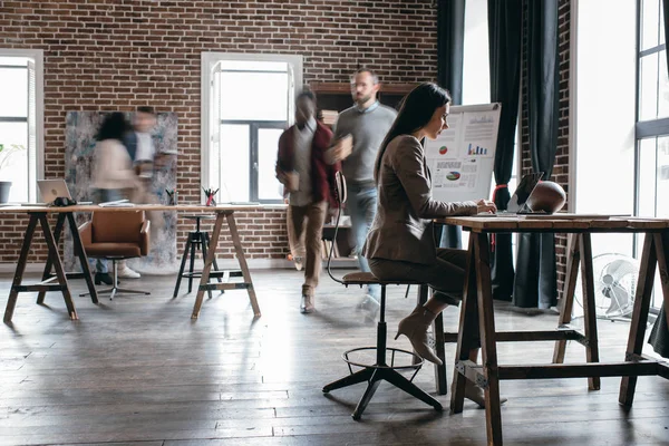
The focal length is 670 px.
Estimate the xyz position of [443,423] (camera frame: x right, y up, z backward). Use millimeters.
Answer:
(406, -747, -2506)

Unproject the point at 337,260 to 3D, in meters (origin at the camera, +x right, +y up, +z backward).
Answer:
(0.03, -0.41, -7.45)

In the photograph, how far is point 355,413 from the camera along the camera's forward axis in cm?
254

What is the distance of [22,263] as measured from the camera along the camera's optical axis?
466 centimetres

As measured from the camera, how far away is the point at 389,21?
758 centimetres

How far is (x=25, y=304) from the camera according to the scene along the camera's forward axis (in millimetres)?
5035

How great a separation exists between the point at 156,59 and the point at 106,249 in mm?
2632

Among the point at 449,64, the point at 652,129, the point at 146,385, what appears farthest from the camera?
the point at 449,64

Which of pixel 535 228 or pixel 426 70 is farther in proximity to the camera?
pixel 426 70

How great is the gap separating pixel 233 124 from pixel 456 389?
17.8ft

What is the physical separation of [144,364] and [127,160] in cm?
300

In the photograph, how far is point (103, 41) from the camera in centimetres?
720

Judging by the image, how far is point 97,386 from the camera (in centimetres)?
294

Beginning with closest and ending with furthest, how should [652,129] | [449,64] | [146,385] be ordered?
[146,385] → [652,129] → [449,64]

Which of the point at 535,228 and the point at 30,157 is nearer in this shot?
the point at 535,228

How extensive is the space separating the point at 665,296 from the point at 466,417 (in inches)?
34.6

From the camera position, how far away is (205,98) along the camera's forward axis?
7.30m

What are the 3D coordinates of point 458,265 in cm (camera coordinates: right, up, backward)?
(51, -18, -275)

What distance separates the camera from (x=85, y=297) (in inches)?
216

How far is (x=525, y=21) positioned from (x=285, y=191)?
89.2 inches

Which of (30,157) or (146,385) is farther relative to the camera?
(30,157)

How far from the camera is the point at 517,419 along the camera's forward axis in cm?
253

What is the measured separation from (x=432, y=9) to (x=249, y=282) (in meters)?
4.48
